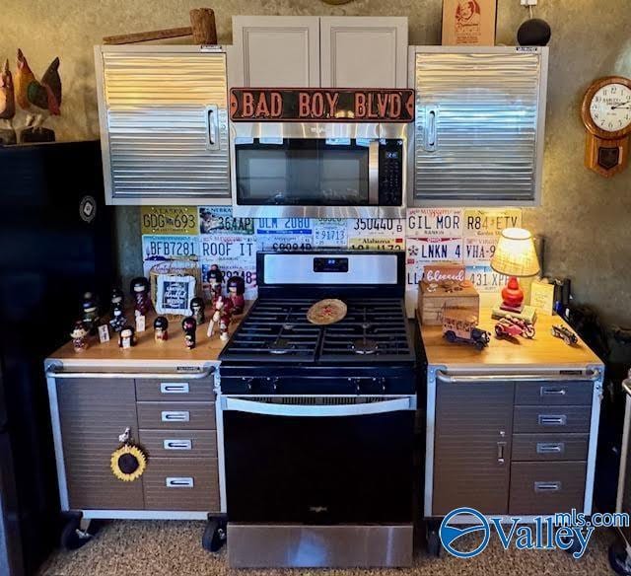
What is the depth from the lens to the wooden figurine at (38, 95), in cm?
267.4
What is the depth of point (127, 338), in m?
2.62
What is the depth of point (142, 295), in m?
2.95
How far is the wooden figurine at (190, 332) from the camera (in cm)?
260.4
